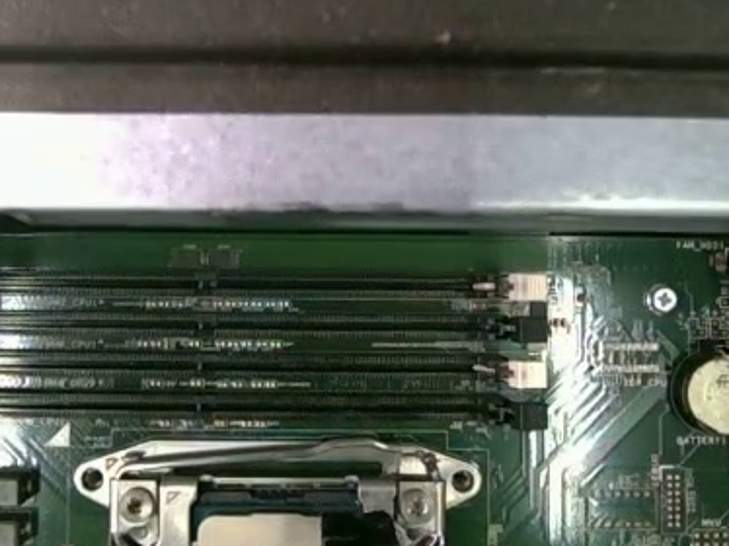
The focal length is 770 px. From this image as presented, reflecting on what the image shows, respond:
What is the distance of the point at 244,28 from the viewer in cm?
4.9

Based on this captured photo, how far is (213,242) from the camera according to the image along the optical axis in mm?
196

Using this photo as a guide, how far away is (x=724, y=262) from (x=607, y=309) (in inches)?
1.33

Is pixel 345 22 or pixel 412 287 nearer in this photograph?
pixel 345 22

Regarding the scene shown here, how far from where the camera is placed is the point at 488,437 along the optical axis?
0.202 meters

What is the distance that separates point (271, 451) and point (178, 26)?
0.158m

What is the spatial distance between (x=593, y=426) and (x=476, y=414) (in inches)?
1.22

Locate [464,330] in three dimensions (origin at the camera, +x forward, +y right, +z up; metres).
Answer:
(0.199, 0.025, -0.014)

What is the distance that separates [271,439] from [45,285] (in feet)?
0.228

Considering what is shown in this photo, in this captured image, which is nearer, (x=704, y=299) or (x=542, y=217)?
(x=542, y=217)

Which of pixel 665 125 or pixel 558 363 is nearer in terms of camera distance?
pixel 665 125

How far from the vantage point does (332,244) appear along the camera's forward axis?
19.8cm

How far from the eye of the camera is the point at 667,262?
0.207 metres

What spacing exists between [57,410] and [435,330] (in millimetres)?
98

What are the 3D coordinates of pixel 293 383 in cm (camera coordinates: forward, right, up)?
(19.7, -1.8, -2.8)

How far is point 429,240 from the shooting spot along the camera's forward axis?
191 millimetres

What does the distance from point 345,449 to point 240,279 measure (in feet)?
0.165

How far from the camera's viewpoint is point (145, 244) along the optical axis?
0.195 m

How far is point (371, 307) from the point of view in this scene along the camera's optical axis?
0.650 feet

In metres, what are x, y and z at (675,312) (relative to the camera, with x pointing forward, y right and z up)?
(0.207, 0.081, -0.010)

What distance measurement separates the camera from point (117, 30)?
0.049m
